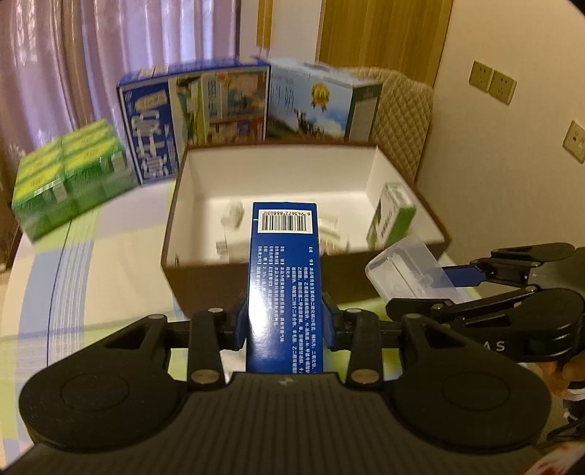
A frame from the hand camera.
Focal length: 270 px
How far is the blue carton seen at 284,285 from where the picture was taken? 137 millimetres.
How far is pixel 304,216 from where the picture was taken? 156 millimetres.
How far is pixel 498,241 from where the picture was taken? 715 millimetres.
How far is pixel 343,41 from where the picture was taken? 578 millimetres.
